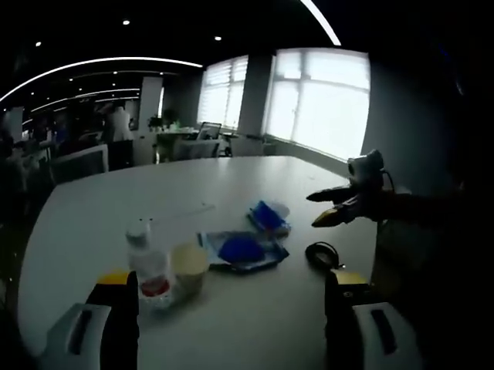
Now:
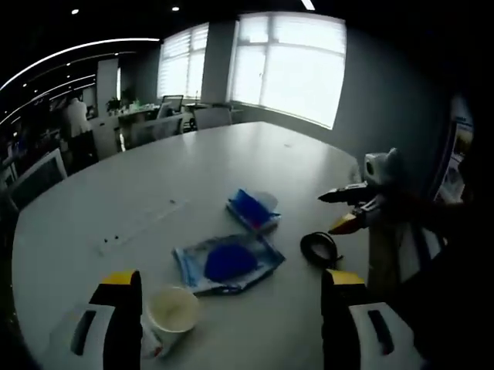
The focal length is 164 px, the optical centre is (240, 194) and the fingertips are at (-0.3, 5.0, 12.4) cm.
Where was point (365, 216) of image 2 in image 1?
[347, 211]
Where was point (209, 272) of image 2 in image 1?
[223, 254]
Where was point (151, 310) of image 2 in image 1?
[172, 258]
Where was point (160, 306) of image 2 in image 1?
[180, 256]
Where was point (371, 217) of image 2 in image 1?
[353, 212]
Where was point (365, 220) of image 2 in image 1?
[347, 214]
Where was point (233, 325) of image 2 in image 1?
[233, 297]
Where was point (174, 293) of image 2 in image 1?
[194, 247]
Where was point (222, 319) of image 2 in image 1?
[225, 290]
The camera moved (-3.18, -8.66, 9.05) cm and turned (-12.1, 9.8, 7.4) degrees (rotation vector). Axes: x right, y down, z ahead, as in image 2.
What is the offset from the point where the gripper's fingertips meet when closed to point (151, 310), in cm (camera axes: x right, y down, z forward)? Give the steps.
Match in image 1: (172, 258)
Lens distortion: too large to triangulate
Depth ~ 16.7 cm
Right of the camera ~ -12.9 cm
Down from the camera ~ 16.8 cm
From the fingertips = (right, down, depth) - fingertips = (-12.9, 16.8, 16.7) - (-0.3, 5.0, 12.4) = (-12.6, 11.8, 4.3) cm
Would the fingertips close on that exact spot? no
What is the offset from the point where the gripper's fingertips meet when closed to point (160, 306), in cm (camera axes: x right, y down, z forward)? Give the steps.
Match in image 1: (180, 256)
Lens distortion: too large to triangulate
Depth ~ 17.7 cm
Right of the camera ~ -11.8 cm
Down from the camera ~ 16.3 cm
From the fingertips = (right, down, depth) - fingertips = (-11.8, 16.3, 17.7) - (-0.3, 5.0, 12.4) = (-11.5, 11.3, 5.3) cm
Would the fingertips close on that exact spot? no
